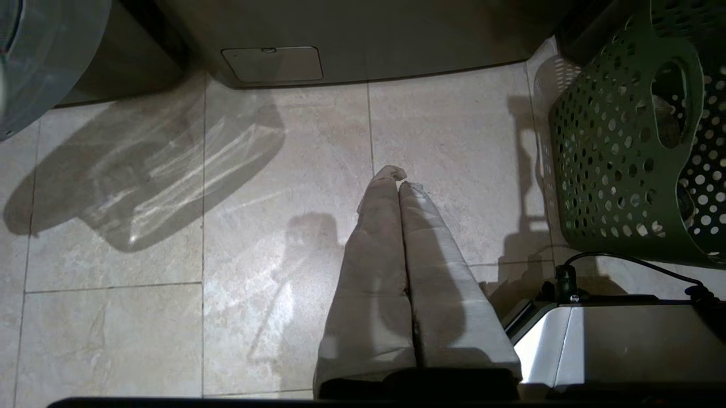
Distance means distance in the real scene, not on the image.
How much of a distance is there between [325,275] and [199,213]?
0.27 m

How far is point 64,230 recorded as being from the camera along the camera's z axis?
703 millimetres

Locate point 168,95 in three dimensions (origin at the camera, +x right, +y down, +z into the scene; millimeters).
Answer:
(-396, -225, 746)

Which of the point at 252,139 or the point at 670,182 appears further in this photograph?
the point at 252,139

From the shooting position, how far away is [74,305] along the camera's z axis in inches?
26.83

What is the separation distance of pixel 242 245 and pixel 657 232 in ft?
2.10

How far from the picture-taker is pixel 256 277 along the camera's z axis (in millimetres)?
692

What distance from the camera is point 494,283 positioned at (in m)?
0.69

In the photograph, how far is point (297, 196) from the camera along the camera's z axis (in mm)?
718

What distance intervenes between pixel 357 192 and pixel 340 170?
0.180ft

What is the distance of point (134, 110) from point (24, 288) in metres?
0.39

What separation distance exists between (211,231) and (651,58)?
71.9cm

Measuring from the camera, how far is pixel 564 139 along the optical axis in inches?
26.02

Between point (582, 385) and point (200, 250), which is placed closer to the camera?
point (582, 385)

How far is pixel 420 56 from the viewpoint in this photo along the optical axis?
67.6 cm

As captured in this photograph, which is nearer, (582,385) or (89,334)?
(582,385)

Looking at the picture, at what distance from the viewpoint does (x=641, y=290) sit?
69.3 cm

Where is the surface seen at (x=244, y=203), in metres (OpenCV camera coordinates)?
(-0.231, -0.007, 0.714)

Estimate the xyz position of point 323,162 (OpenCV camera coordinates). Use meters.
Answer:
(-0.080, -0.088, 0.729)

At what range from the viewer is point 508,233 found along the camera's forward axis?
27.85 inches

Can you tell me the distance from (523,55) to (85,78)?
0.82 m
